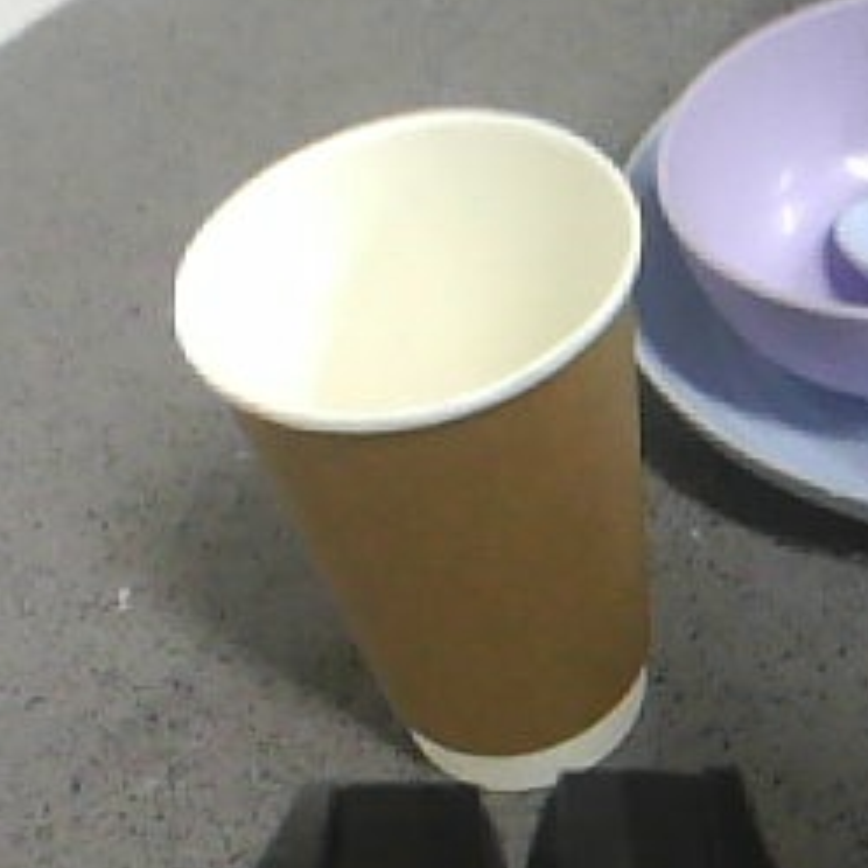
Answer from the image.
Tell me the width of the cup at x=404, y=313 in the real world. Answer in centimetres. Around 7.5 centimetres across.
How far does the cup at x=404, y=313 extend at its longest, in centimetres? Roughly 14.4 centimetres.
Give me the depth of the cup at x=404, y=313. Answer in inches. About 14.7 inches.
